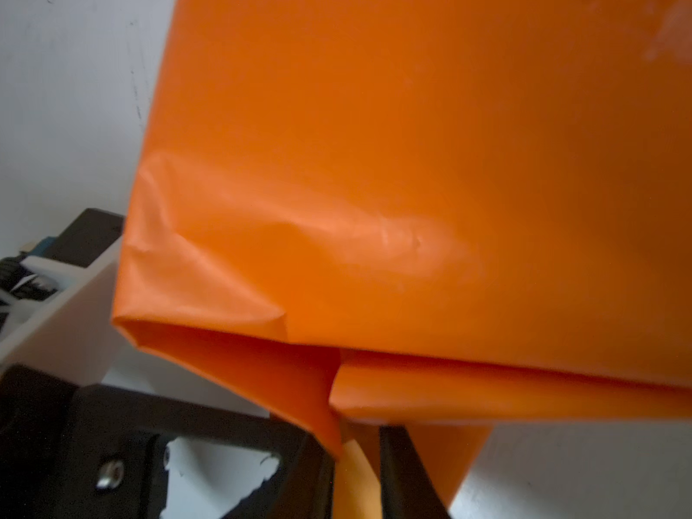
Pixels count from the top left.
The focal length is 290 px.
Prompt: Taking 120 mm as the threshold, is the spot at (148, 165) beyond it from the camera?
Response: nope

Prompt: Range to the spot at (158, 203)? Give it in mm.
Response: Somewhere near 69 mm.

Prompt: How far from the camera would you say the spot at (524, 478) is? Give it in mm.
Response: About 114 mm from the camera.

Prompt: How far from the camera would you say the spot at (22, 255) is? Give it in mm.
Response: Maybe 134 mm.

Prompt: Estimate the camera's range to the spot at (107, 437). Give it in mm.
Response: The depth is 93 mm.

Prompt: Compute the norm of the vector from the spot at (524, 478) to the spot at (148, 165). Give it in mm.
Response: Somewhere around 161 mm.

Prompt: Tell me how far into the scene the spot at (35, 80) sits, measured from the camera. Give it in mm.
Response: Close to 250 mm.

